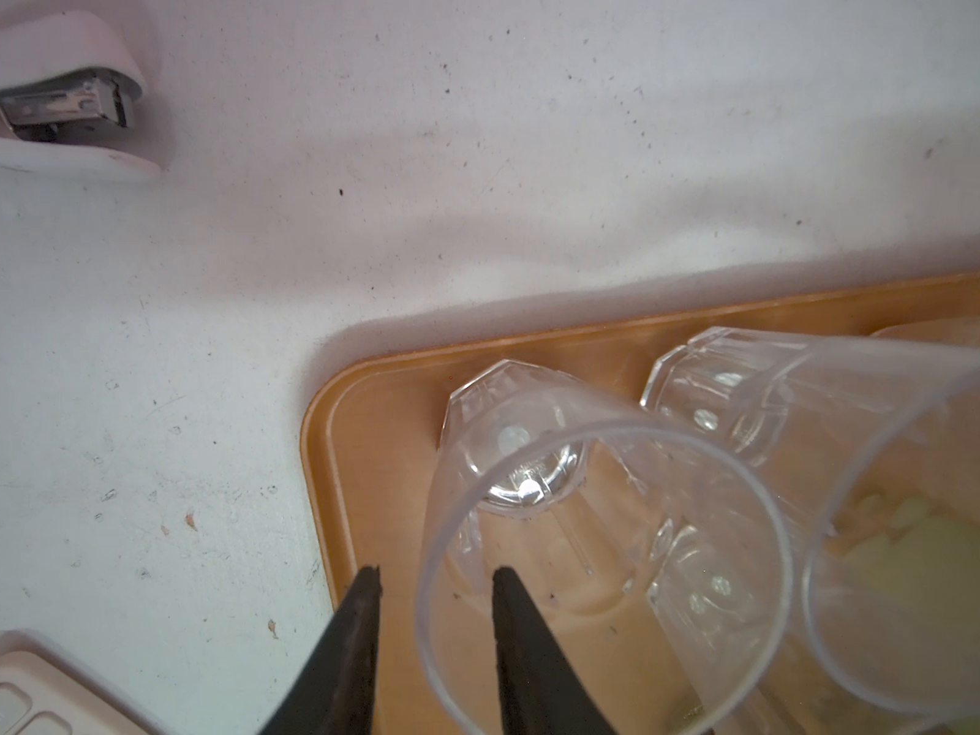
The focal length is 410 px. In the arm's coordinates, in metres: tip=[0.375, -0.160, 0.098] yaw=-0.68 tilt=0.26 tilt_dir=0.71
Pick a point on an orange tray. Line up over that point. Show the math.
Orange tray: at (377, 411)
Going straight down, the gripper lands at: (420, 448)
Error right in the picture: about -0.018 m
Error up in the picture: about 0.016 m
Picture right, in the arm's axes = (cos(yaw), sin(yaw)) = (cos(-0.68), sin(-0.68)) = (0.778, -0.629)
Picture up, in the arm's axes = (-sin(yaw), cos(yaw)) = (0.629, 0.778)
Move = error right * picture right + error up * picture up = -0.018 * (0.778, -0.629) + 0.016 * (0.629, 0.778) = (-0.004, 0.024) m
Goal = tip + move = (0.375, -0.160) + (-0.004, 0.024) = (0.371, -0.136) m
Distance to move = sqrt((-0.004)^2 + 0.024^2) = 0.024 m
Lined up before moving (within 0.02 m)? 0.024 >= 0.02, so no
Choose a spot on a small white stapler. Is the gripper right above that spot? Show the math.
Small white stapler: at (34, 90)
Going straight down, the gripper lands at: (420, 448)
Error right in the picture: about -0.116 m
Error up in the picture: about 0.118 m
Picture right, in the arm's axes = (cos(yaw), sin(yaw)) = (cos(-0.68), sin(-0.68)) = (0.778, -0.629)
Picture up, in the arm's axes = (-sin(yaw), cos(yaw)) = (0.629, 0.778)
Move = error right * picture right + error up * picture up = -0.116 * (0.778, -0.629) + 0.118 * (0.629, 0.778) = (-0.016, 0.165) m
Goal = tip + move = (0.375, -0.160) + (-0.016, 0.165) = (0.359, 0.005) m
Distance to move = sqrt((-0.016)^2 + 0.165^2) = 0.166 m
Lined up (within 0.02 m)? 0.166 >= 0.02, so no
